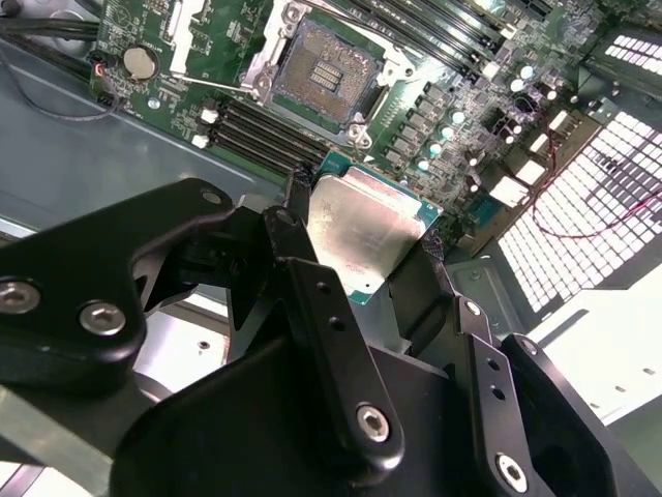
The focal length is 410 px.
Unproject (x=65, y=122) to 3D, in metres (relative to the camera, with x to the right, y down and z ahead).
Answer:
(-0.166, -0.078, 0.255)

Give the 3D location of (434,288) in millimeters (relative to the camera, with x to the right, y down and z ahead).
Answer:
(33, 13, 128)

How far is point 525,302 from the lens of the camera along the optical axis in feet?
0.831

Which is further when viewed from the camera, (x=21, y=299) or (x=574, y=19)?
(x=574, y=19)

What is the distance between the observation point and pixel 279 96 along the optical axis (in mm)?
281

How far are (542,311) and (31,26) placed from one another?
1.219 ft

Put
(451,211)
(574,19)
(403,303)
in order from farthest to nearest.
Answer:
(451,211) > (574,19) > (403,303)

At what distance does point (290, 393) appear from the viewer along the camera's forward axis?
2.80 inches

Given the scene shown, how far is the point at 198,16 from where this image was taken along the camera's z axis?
25.6cm

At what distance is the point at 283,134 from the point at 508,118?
0.158 meters

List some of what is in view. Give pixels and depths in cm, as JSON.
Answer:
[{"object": "cpu", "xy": [364, 236], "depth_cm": 14.5}]

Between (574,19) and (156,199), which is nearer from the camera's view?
(156,199)

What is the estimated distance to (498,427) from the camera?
0.248 feet

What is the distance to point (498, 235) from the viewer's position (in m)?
0.305

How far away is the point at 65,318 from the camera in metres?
0.060

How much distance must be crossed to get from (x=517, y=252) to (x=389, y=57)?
0.156m

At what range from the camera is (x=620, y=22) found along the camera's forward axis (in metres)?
0.247

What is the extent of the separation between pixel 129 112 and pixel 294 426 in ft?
0.963
